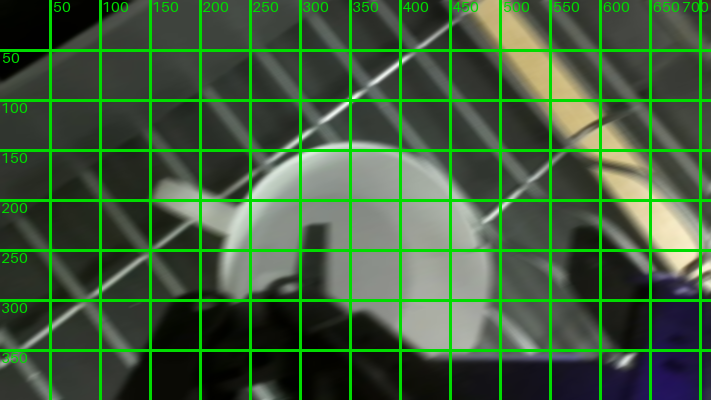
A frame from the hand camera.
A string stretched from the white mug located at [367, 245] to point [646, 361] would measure 0.114m.
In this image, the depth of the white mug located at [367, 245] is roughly 0.190m.
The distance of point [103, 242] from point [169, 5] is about 0.127m.
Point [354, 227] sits 0.189m from the camera.
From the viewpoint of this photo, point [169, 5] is 0.127m away.
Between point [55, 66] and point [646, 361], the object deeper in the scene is point [55, 66].
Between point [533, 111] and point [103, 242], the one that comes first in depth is point [103, 242].
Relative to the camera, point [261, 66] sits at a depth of 0.229m.
